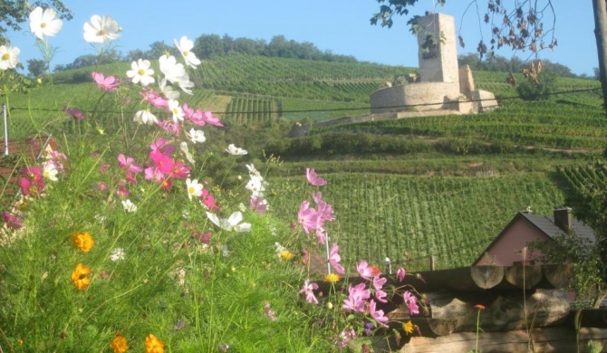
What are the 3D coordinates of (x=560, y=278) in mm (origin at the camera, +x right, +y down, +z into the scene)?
(1045, 415, 3451)

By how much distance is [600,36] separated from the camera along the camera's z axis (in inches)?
187

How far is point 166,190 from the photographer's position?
2719mm

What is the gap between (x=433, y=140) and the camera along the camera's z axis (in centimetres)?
5781

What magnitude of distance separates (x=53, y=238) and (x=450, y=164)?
157 feet

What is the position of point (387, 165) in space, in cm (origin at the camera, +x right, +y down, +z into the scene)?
(490, -66, 4956)

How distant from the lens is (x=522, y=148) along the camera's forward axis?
52.7 m

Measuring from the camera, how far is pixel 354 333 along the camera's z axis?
260cm

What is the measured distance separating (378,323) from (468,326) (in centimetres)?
63

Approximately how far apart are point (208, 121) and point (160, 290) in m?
0.77

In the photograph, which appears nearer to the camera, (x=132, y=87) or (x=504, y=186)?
(x=132, y=87)

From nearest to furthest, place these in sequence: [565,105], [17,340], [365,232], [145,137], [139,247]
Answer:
[17,340] → [139,247] → [145,137] → [365,232] → [565,105]

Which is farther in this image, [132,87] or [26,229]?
[132,87]

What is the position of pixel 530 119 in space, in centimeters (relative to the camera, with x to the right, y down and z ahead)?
(1682, -426, 6288)

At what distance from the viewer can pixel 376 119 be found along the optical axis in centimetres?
6881

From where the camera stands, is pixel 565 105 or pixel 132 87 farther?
pixel 565 105

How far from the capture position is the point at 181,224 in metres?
2.55

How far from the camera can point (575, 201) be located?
1221cm

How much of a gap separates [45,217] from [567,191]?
38.9 meters

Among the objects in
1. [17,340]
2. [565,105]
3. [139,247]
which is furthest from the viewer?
[565,105]

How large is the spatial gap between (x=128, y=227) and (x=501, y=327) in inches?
75.7

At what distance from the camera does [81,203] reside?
2221 millimetres

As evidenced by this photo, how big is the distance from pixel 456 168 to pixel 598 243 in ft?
120
